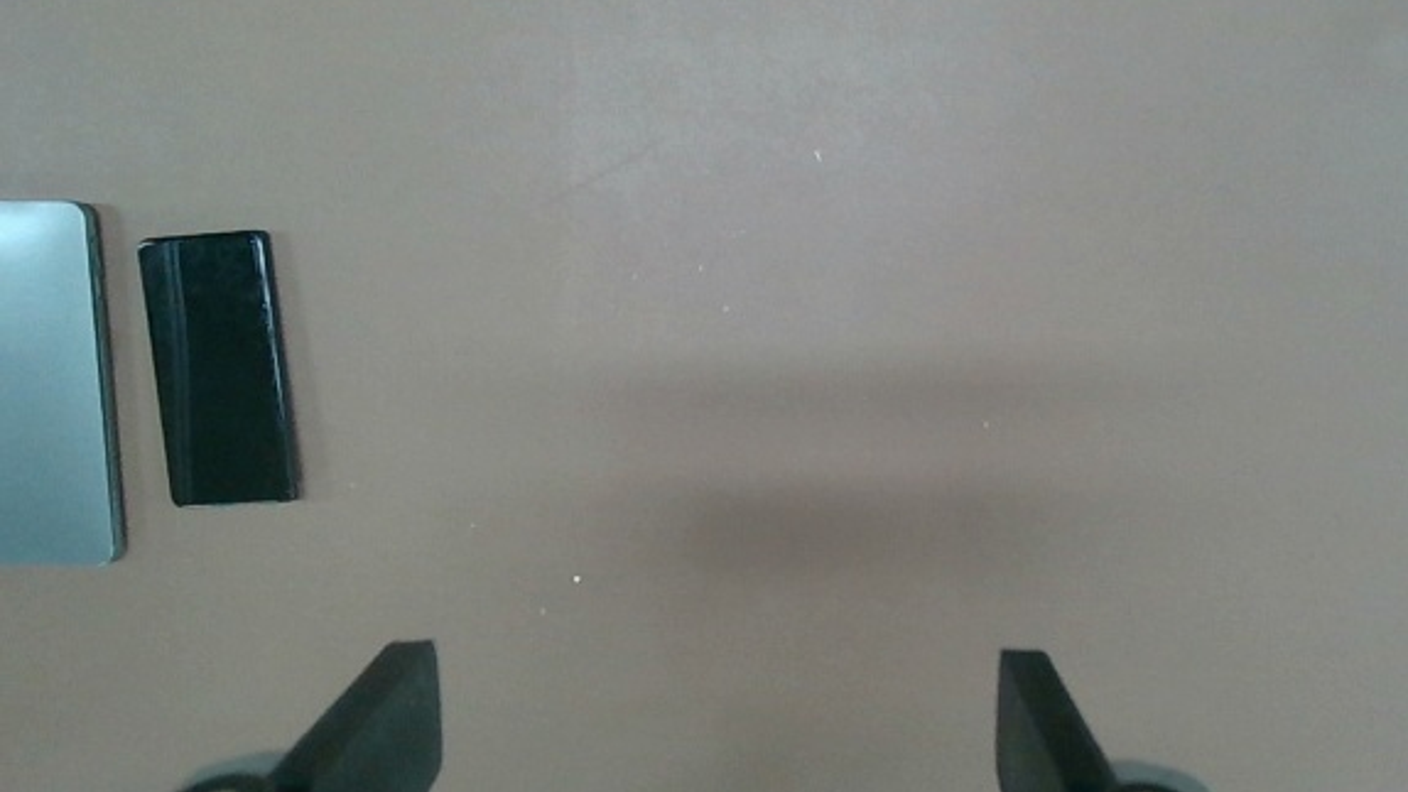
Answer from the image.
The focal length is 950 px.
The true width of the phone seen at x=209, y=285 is 76 millimeters.
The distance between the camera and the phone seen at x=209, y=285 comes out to 538 millimeters.
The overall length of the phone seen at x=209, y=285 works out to 155 millimeters.
